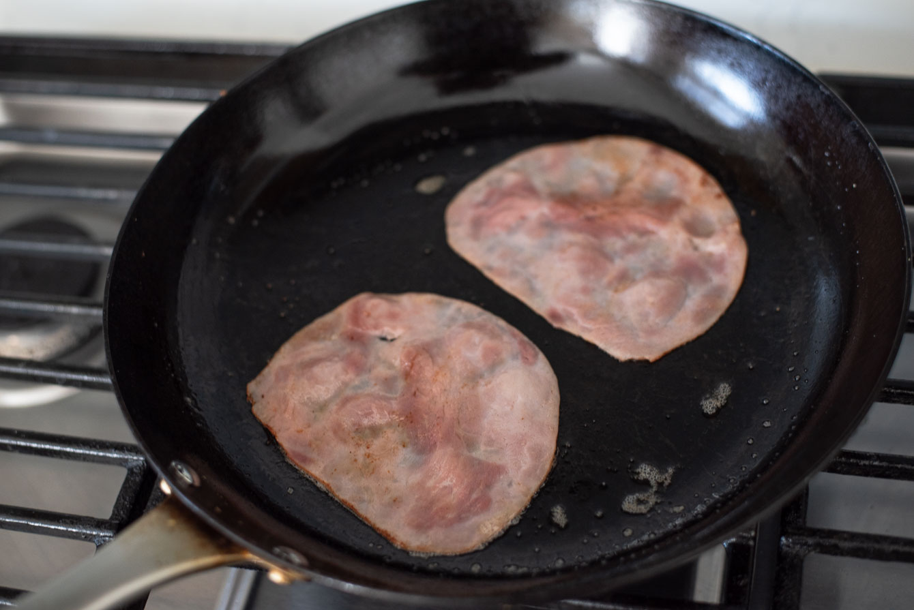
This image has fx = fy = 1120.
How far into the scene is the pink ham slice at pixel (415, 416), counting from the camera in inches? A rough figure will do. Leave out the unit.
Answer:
15
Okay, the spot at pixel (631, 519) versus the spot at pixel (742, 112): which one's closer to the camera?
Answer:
spot at pixel (631, 519)
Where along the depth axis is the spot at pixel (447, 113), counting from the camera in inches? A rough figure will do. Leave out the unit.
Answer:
19
